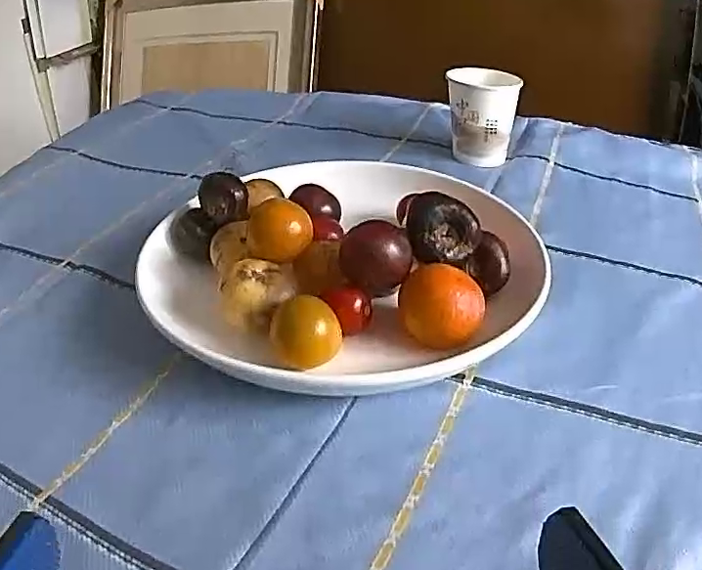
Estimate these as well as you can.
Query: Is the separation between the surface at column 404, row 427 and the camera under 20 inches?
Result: Yes.
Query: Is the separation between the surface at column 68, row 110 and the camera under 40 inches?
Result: No.
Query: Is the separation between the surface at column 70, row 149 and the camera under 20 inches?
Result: No.
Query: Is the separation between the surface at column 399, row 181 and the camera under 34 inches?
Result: Yes.
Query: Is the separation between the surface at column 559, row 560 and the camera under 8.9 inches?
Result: Yes.
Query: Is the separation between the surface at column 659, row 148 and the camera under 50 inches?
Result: Yes.
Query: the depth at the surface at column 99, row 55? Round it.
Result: 63 inches.
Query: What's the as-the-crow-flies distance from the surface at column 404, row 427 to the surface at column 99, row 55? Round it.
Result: 67 inches.
